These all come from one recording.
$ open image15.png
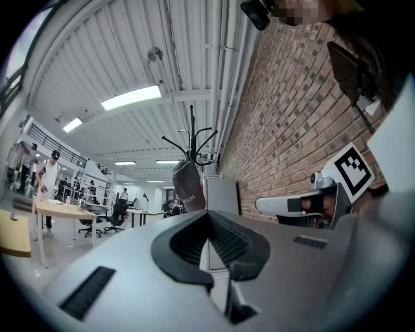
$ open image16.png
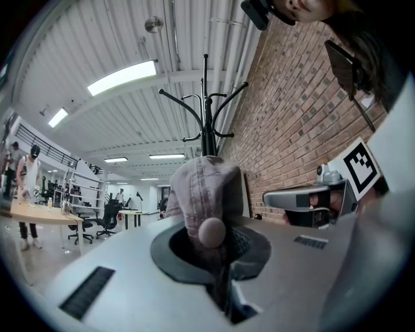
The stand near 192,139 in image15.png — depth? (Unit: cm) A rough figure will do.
66
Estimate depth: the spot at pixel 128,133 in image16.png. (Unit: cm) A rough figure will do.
237
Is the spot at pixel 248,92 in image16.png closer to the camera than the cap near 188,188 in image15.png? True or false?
False.
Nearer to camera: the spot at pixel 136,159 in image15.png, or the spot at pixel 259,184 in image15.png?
spot at pixel 259,184 in image15.png
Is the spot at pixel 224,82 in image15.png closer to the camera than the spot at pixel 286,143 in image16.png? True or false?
False.
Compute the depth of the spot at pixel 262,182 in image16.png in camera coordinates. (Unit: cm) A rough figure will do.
104
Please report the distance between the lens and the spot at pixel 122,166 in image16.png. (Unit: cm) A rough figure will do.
369
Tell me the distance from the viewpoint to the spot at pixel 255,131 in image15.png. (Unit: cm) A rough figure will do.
102
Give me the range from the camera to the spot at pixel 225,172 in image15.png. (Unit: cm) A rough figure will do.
273
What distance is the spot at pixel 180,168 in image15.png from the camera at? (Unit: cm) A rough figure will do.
46
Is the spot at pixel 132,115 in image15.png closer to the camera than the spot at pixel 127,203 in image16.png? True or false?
True.
